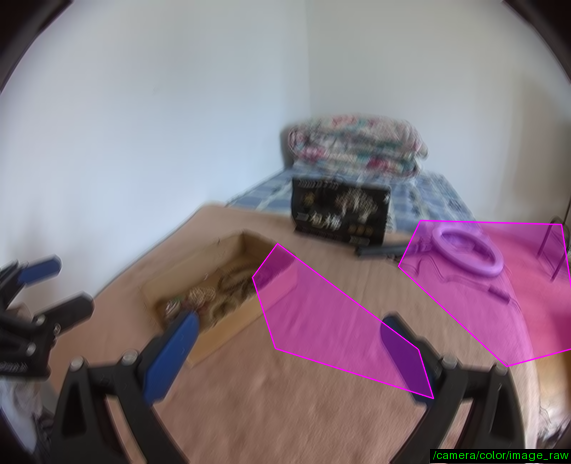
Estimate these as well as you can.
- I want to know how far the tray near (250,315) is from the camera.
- 330mm
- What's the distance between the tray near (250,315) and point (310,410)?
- 172mm
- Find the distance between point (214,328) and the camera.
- 274mm
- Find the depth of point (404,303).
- 359mm
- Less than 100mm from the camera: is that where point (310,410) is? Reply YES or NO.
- NO
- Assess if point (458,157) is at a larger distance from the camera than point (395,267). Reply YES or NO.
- YES
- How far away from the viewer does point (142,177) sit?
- 474mm
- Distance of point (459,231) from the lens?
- 549mm
